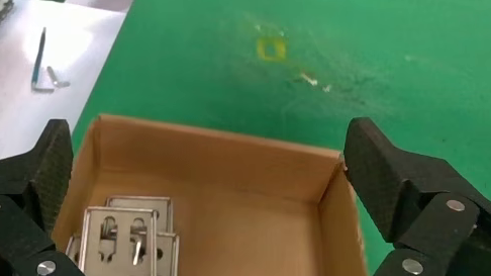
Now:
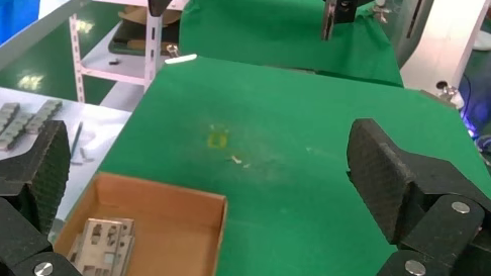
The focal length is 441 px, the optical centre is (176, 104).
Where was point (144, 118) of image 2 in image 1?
[149, 19]
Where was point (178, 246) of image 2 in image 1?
[257, 242]
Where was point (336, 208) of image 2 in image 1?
[485, 154]
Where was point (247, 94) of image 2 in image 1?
out of view
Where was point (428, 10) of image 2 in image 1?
out of view
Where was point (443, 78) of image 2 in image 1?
out of view
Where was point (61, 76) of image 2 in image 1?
out of view
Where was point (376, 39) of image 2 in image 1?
out of view
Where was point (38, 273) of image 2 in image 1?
on the gripper
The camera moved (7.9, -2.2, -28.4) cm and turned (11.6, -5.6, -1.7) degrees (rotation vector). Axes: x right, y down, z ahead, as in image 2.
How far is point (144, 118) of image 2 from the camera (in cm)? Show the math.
In image 1: (149, 19)
Lens distortion: small
With the camera's turn undone = (149, 19) rotated by (-11.6, 5.6, 1.7) degrees = (194, 109)
Parallax in x = 194 − 144 = 50 px
Pixels from centre = 194 − 176 = 18 px
Depth = (focal length × move right − pixels from centre × move ahead) ÷ parallax = (441 × 7.9 − 18 × (-28.4)) ÷ 50 = (3483.9 − (-511.2)) ÷ 50 = 3995.1 ÷ 50 = 79.9 cm
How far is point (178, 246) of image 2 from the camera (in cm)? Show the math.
In image 1: (257, 242)
Lens distortion: small
With the camera's turn undone = (257, 242) rotated by (-11.6, 5.6, 1.7) degrees = (306, 357)
Parallax in x = 306 − 178 = 128 px
Pixels from centre = 306 − 176 = 130 px
Depth = (focal length × move right − pixels from centre × move ahead) ÷ parallax = (441 × 7.9 − 130 × (-28.4)) ÷ 128 = (3483.9 − (-3692)) ÷ 128 = 7175.9 ÷ 128 = 56.1 cm
